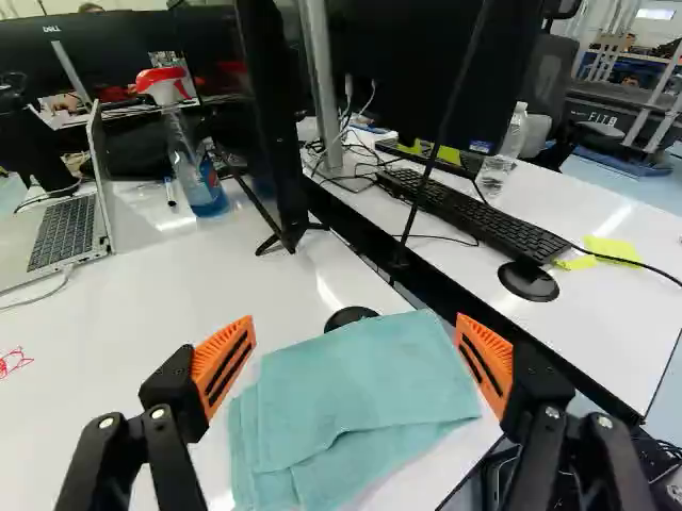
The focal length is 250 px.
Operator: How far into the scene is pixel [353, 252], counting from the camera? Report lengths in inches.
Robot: 18.9 inches.
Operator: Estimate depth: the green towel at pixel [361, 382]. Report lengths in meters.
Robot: 0.269 meters.
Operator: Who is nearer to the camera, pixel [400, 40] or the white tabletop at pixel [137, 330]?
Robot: The white tabletop at pixel [137, 330].
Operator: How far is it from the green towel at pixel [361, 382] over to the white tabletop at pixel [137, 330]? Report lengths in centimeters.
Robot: 32.2 centimeters.
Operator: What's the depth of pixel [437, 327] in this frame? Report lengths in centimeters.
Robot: 32.2 centimeters.
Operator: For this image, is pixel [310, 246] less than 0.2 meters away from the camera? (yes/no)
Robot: No.
